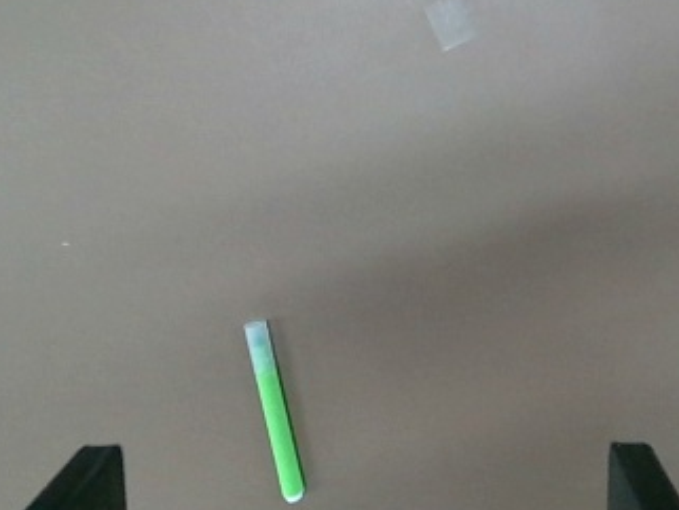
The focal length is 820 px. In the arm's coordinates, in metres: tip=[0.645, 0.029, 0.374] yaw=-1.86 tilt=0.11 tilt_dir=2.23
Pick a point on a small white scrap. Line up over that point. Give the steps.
Small white scrap: pixel (449, 13)
Going straight down, the gripper lands at: (443, 141)
Gap right in the picture ~ 0.005 m
Gap up in the picture ~ 0.082 m
Picture right, in the arm's axes = (cos(yaw), sin(yaw)) = (cos(-1.86), sin(-1.86)) = (-0.285, -0.958)
Picture up, in the arm's axes = (-sin(yaw), cos(yaw)) = (0.958, -0.285)
Move = gap right * picture right + gap up * picture up = 0.005 * (-0.285, -0.958) + 0.082 * (0.958, -0.285) = (0.077, -0.028) m
Target = tip + move = (0.645, 0.029) + (0.077, -0.028) = (0.722, 0.001) m
Length of the move = sqrt(0.077**2 + (-0.028)**2) = 0.082 m
Lined up before the move (within 0.02 m)? 0.082 >= 0.02, so no
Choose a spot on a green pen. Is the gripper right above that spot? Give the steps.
Green pen: pixel (257, 331)
Going straight down, the gripper lands at: (443, 141)
Gap right in the picture ~ -0.130 m
Gap up in the picture ~ -0.130 m
Picture right, in the arm's axes = (cos(yaw), sin(yaw)) = (cos(-1.86), sin(-1.86)) = (-0.285, -0.958)
Picture up, in the arm's axes = (-sin(yaw), cos(yaw)) = (0.958, -0.285)
Move = gap right * picture right + gap up * picture up = -0.130 * (-0.285, -0.958) + (-0.130) * (0.958, -0.285) = (-0.087, 0.162) m
Target = tip + move = (0.645, 0.029) + (-0.087, 0.162) = (0.558, 0.191) m
Length of the move = sqrt((-0.087)**2 + 0.162**2) = 0.184 m
Lined up (within 0.02 m)? 0.184 >= 0.02, so no
